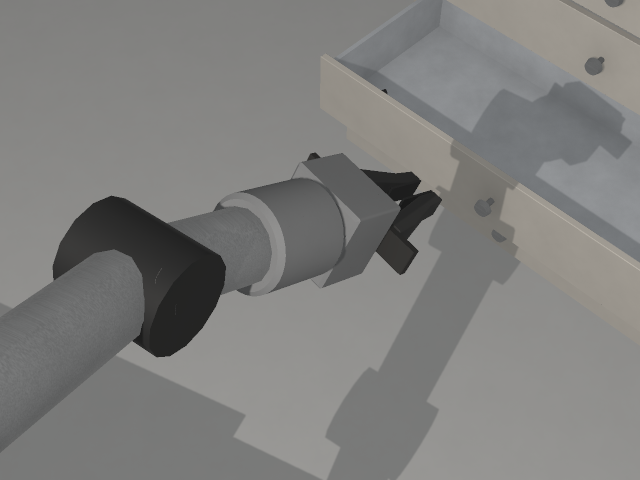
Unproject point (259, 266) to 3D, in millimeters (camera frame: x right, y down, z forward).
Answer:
(-31, 14, 523)

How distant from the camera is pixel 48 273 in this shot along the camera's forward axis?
6.167 ft

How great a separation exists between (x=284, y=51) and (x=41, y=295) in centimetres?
187.9

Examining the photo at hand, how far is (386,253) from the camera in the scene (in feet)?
1.973

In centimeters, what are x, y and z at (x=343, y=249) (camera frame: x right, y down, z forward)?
(1.3, 0.5, 56.9)

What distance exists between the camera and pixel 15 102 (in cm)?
214.9

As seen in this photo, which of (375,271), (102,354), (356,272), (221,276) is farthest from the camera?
(375,271)

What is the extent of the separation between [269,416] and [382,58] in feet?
2.150

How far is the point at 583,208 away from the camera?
5.344ft

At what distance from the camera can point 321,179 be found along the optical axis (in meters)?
0.571

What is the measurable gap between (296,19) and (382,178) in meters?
1.741

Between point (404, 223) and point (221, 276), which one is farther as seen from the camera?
point (404, 223)

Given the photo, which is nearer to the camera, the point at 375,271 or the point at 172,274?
the point at 172,274

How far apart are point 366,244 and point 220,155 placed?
1.503 metres

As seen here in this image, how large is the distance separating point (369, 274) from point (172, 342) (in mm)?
1412

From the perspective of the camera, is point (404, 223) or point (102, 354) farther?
point (404, 223)

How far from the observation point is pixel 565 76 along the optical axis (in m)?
1.736

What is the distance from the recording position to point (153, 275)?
45.6 cm

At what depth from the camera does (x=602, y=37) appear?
60.53 inches

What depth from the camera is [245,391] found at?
173.3cm

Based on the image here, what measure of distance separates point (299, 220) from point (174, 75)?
1731 mm

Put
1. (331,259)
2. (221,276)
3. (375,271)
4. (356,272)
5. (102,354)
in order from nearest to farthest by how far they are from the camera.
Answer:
(102,354)
(221,276)
(331,259)
(356,272)
(375,271)

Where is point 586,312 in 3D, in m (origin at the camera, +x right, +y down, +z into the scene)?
(0.481, 0.131, 1.837)
